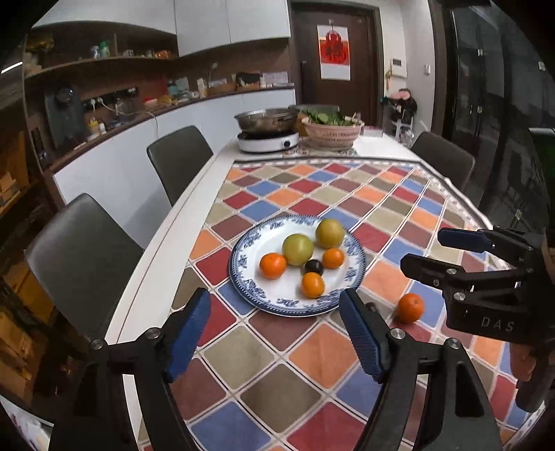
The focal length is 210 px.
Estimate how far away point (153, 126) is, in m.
1.018
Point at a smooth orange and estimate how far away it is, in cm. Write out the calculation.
Location: (272, 263)
Edge pixels: (263, 255), (282, 274)
Size in the image = √((282 − 263)² + (274 − 255)²) = 27 px
Real size ≈ 3.8 cm
Depth = focal length × real size / size in the image = 210 × 3.8 / 27 = 29.6 cm
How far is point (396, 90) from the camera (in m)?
1.617
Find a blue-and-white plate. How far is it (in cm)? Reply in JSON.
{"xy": [280, 296], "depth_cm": 29.0}
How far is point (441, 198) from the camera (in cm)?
46.7
